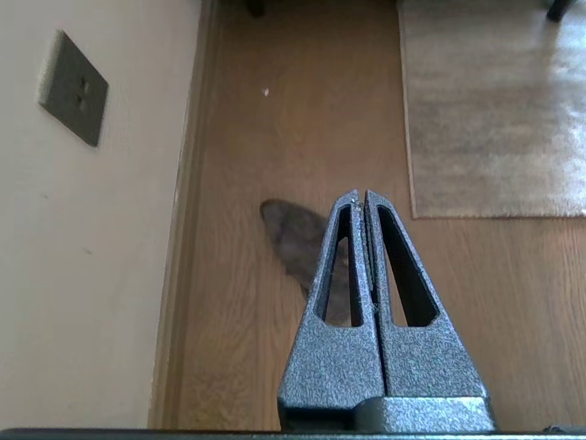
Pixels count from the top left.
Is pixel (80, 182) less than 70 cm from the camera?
yes
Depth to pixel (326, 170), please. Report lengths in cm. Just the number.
76.1
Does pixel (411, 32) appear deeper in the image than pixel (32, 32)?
yes
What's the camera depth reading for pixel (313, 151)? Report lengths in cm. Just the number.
77.6
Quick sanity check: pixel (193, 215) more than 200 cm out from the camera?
no
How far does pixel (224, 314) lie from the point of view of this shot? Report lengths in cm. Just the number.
69.1
